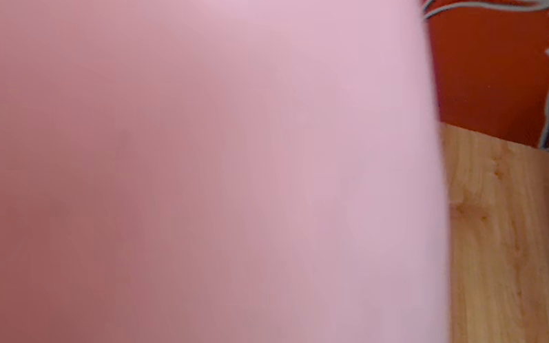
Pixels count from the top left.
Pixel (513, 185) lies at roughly 47.0 centimetres from the camera.
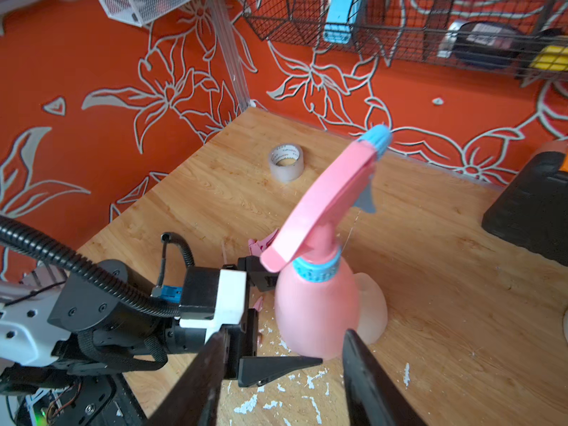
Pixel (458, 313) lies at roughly 39.7 centimetres from the camera.
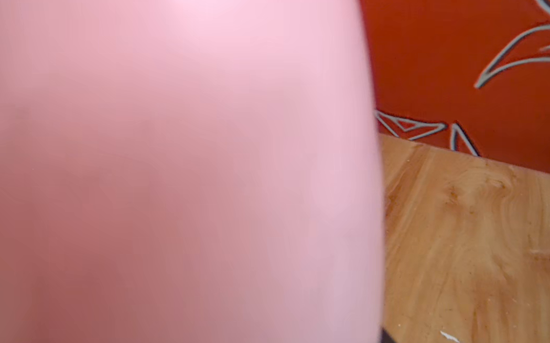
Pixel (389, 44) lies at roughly 58.5 centimetres from the camera.
